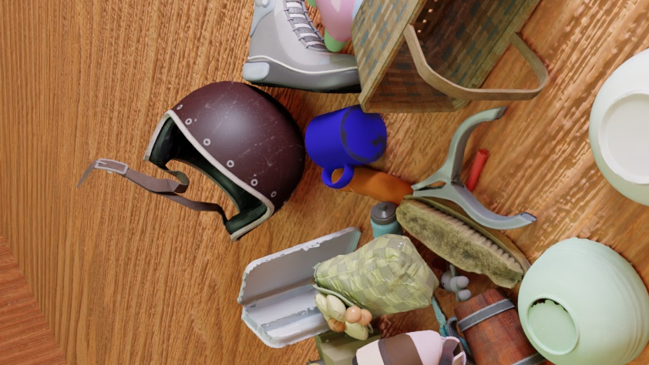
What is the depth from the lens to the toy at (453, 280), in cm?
90.5
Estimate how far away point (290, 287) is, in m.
0.962
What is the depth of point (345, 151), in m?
0.928
